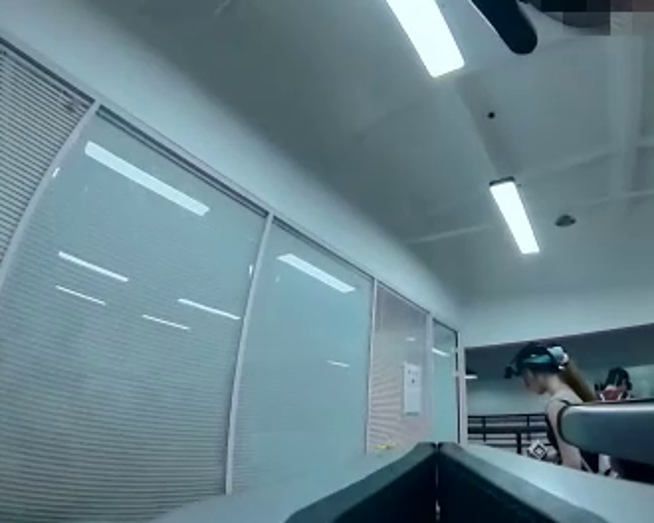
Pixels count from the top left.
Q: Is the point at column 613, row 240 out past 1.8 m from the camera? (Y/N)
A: Y
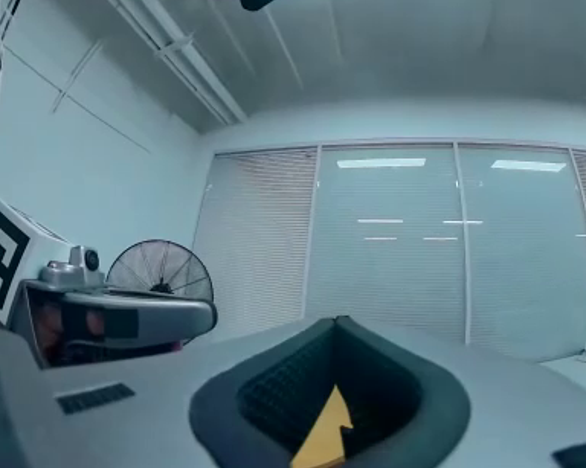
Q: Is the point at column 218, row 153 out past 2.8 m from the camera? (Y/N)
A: N
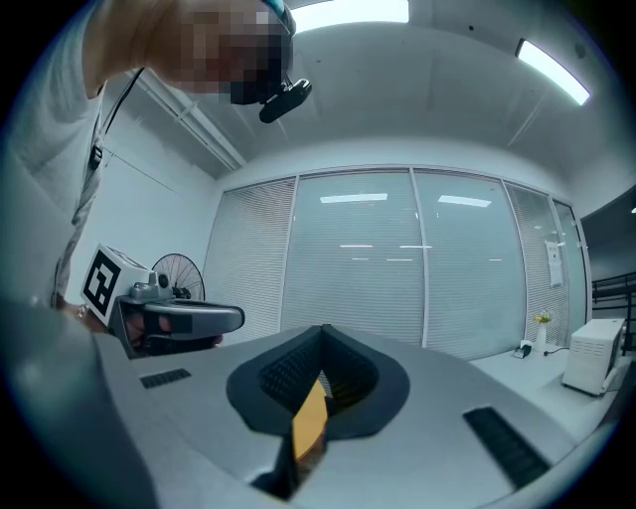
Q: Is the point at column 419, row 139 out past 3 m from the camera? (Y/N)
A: N
